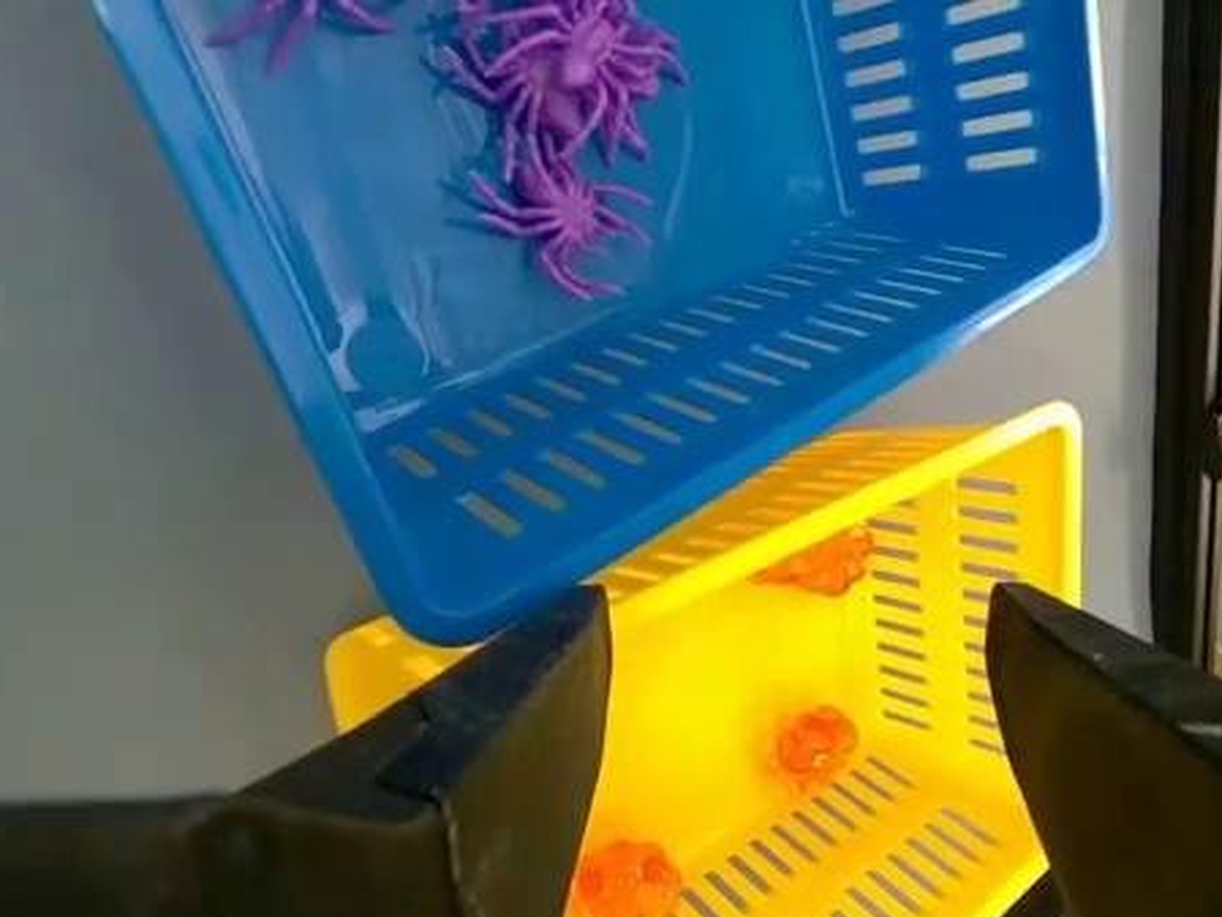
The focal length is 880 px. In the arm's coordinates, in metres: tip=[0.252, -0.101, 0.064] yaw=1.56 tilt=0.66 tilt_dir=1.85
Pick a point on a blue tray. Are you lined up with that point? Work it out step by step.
Blue tray: pixel (668, 355)
Spot straight below the gripper: (709, 598)
Offset right in the image: about 0.017 m, ignoring height (the point only appears left of the landing spot because of the viewpoint)
Offset up in the image: about 0.032 m
Image right, in the arm's axes = (cos(yaw), sin(yaw)) = (cos(1.56), sin(1.56)) = (0.011, 1.000)
Image up, in the arm's axes = (-sin(yaw), cos(yaw)) = (-1.000, 0.011)
Move = offset right * image right + offset up * image up = 0.017 * (0.011, 1.000) + 0.032 * (-1.000, 0.011) = (-0.032, 0.017) m
Target = tip + move = (0.252, -0.101) + (-0.032, 0.017) = (0.220, -0.084) m
Distance to move = sqrt((-0.032)^2 + 0.017^2) = 0.036 m
Lined up (within 0.02 m)? 0.036 >= 0.02, so no
